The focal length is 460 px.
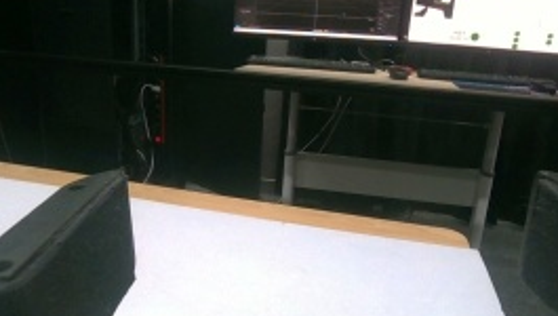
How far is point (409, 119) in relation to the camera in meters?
2.157

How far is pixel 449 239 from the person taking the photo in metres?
0.540

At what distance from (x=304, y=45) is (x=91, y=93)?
873 mm

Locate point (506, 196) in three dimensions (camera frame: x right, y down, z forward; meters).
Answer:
(1.083, 0.186, 2.181)

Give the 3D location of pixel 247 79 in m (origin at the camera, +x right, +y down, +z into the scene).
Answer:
(-0.086, -0.213, 1.236)

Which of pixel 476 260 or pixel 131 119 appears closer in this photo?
pixel 476 260

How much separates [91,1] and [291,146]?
36.63 inches

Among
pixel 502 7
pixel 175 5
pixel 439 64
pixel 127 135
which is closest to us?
pixel 502 7

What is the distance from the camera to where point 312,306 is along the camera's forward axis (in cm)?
35.6

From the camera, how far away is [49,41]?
1.571 m

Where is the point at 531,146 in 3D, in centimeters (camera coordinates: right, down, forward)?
(115.7, -5.3, 209.8)

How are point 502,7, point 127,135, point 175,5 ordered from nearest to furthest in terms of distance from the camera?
point 502,7 → point 127,135 → point 175,5

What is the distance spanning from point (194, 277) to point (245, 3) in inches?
61.17

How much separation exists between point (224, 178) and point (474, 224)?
4.038 ft

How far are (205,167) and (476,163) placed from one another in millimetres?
1340

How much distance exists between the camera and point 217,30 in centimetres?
219.6

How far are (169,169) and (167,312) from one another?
218.7cm

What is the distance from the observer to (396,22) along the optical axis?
5.634 ft

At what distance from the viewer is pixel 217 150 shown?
2.391 metres

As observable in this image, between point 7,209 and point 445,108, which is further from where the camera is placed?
point 445,108

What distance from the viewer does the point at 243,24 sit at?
179.5 centimetres

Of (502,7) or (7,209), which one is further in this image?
(502,7)

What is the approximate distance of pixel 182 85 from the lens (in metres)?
2.368
